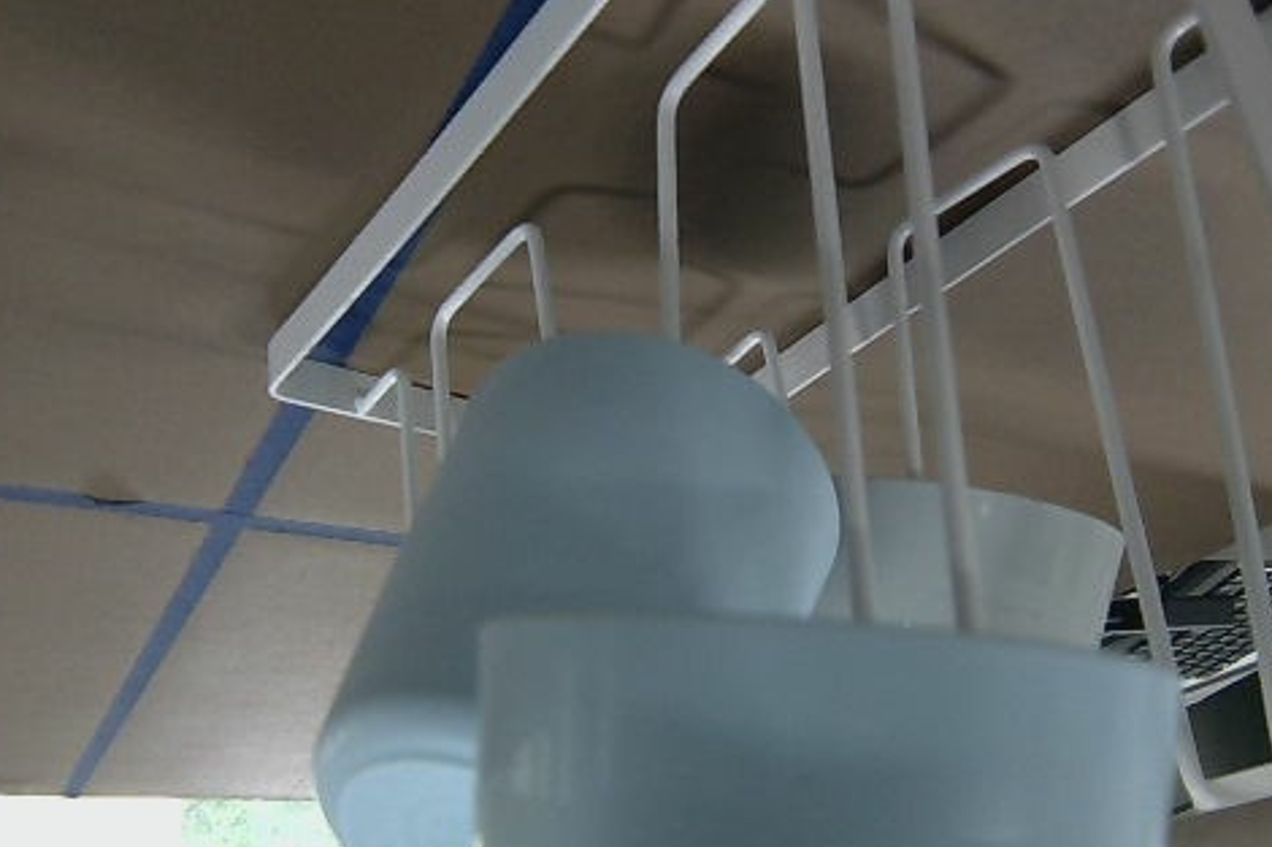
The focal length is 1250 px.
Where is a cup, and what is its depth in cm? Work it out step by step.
Position in the image: (623, 477)
Opposite edges: (319, 795), (763, 390)
Size in pixels = √((763 − 319)² + (795 − 390)²) = 601 px
Real size ≈ 9.5 cm
Depth = focal length × real size / size in pixels = 1250 × 9.5 / 601 = 19.8 cm
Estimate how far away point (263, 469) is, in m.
0.39
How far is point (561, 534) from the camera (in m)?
0.18
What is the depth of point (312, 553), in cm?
45.4
